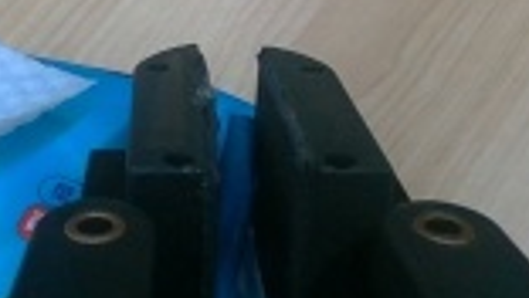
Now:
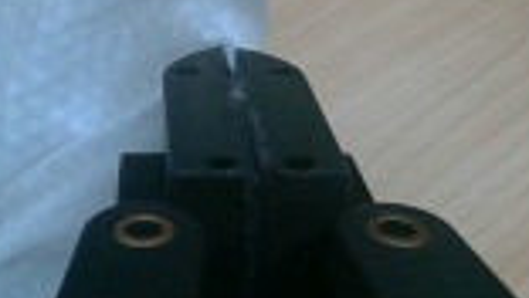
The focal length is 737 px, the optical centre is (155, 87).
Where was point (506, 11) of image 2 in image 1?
out of view
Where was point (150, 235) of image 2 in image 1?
on the gripper
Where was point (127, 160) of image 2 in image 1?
on the gripper
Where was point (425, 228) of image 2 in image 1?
on the gripper
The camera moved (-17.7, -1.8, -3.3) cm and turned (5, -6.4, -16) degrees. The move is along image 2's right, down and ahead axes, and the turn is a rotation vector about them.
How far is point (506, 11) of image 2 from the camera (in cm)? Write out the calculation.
In image 1: out of view, so can't triangulate
Estimated depth ≈ 26.0 cm
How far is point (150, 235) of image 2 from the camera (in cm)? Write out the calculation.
In image 1: it moves with the camera, so can't triangulate
Estimated depth ≈ 7.5 cm
